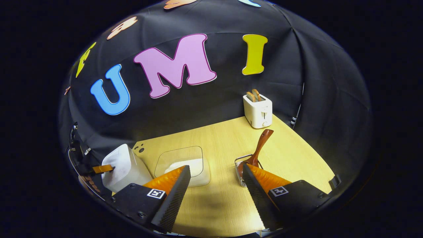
Going by depth from the camera, is pixel [214, 102] the nearer one relative to the spoon at [259, 147]? (yes/no)
no
If I drew a straight line from the spoon at [259, 147] to the white toaster at [258, 109], how long would it be? Use a full sentence.
The white toaster at [258, 109] lies at a distance from the spoon at [259, 147] of about 28.1 cm.
The white toaster at [258, 109] — depth? Use a full sentence.
The depth at the white toaster at [258, 109] is 50.2 cm.
If I'm looking through this camera, how far away is pixel [129, 155]? Tell me briefly.
Pixel [129, 155] appears at a camera distance of 30.6 cm.
Tell me the distance between the camera and pixel [236, 163]. Tell me briefly.
The camera sees pixel [236, 163] at a depth of 31.1 cm.
Where along the depth axis is pixel [276, 132], counting from the camera? Tell me briefly.
The depth of pixel [276, 132] is 50.4 cm.
Give me the depth of pixel [191, 87]. Tell me briefly.
Pixel [191, 87] appears at a camera distance of 50.6 cm.
